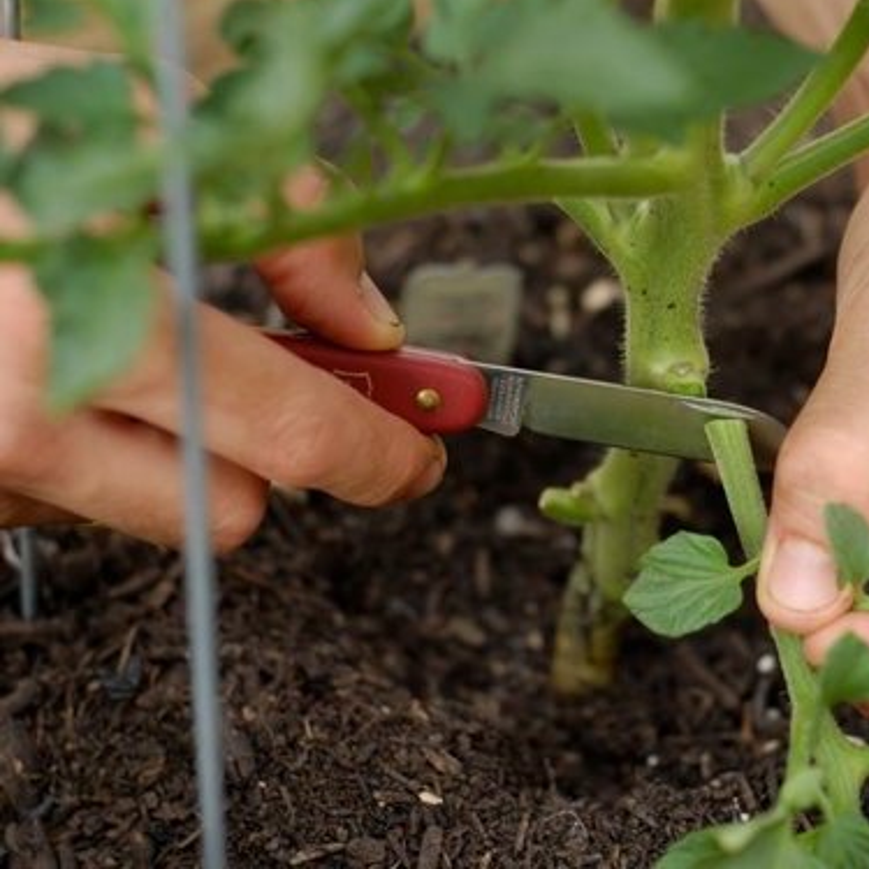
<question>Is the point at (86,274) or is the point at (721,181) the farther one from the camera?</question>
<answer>The point at (721,181) is farther.</answer>
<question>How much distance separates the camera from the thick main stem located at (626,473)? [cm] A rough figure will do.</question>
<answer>The depth is 79cm.</answer>
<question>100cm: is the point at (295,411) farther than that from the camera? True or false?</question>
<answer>false</answer>
